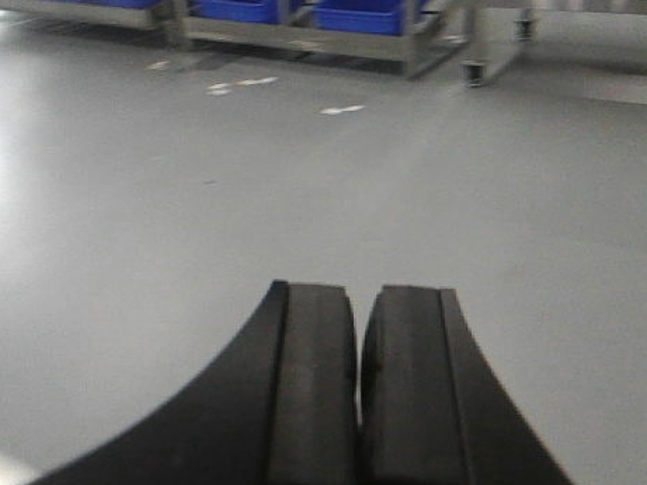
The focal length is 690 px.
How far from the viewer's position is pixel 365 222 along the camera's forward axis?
190.8 cm

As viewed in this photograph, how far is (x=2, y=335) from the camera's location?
5.078 feet

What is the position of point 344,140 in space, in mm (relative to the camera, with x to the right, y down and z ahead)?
(76, -355, 2385)

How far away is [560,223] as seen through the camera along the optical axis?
183.9cm

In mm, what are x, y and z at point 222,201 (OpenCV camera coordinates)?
(-298, -124, 2060)

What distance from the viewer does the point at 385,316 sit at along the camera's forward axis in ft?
0.354

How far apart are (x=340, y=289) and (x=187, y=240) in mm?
1793

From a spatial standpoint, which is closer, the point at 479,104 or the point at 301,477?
the point at 301,477

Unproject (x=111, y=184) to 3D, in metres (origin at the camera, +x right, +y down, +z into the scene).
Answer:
(-0.664, -0.185, 2.194)

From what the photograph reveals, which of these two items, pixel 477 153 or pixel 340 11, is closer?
pixel 477 153

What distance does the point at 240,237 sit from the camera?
187.6cm

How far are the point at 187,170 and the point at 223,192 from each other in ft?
0.740

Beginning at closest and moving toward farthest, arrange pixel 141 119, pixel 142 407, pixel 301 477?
pixel 301 477 < pixel 142 407 < pixel 141 119

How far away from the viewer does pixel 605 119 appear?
237.6 centimetres

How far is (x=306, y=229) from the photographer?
1897 mm

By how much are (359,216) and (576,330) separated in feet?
2.239

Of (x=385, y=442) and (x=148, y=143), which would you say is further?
(x=148, y=143)

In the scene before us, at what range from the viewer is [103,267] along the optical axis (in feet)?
5.832

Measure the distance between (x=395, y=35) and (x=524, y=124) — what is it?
27.21 inches

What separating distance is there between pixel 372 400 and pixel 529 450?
0.020 m

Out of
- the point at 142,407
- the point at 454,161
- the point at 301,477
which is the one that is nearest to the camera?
the point at 301,477

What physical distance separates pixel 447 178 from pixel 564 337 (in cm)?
75.8

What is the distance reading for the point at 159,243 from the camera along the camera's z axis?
1.868m
